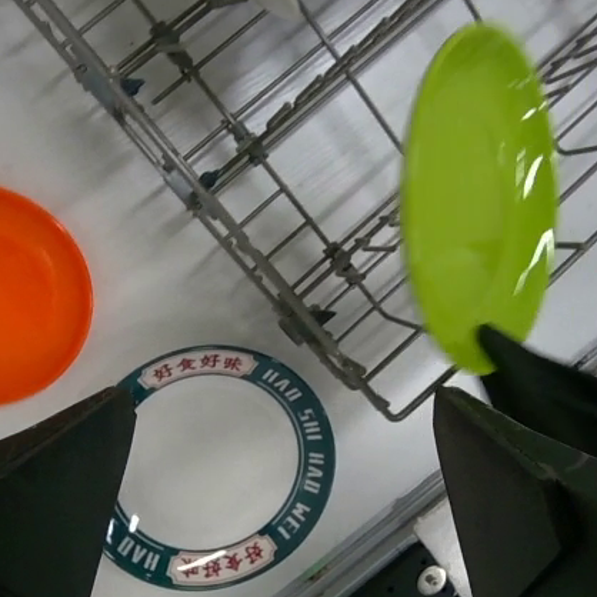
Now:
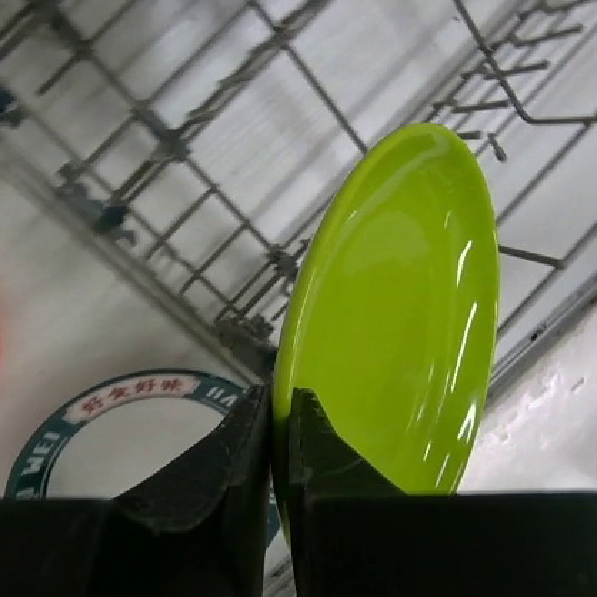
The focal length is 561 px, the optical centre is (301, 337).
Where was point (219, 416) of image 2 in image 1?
[272, 398]
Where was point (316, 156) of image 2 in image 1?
[371, 177]
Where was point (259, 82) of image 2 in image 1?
[326, 110]
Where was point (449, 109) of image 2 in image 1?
hidden
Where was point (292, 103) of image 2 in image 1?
[355, 128]
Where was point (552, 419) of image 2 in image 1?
hidden
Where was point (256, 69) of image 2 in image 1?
[325, 95]
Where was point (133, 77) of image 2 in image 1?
[227, 97]
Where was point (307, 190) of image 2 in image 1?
[364, 202]
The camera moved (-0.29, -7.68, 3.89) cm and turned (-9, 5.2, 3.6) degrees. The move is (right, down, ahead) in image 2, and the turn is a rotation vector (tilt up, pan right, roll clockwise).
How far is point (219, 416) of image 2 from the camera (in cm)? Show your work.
Match in image 1: (272, 398)
Lens distortion: small
With the camera's turn undone = (272, 398) rotated by (9, -5.2, -3.6) degrees = (222, 313)
Shift in y = 313 - 416 = -103 px
Pixels from centre = 313 - 337 = -24 px
Depth = (focal length * move down - pixels from centre * move ahead) / shift = (561 * (-7.68) - (-24) * 3.89) / (-103) = (-4308.48 - (-93.36)) / (-103) = -4215.12 / (-103) = 40.9 cm
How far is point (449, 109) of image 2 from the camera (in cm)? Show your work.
Match in image 1: hidden, so can't triangulate
Depth ~ 40.8 cm
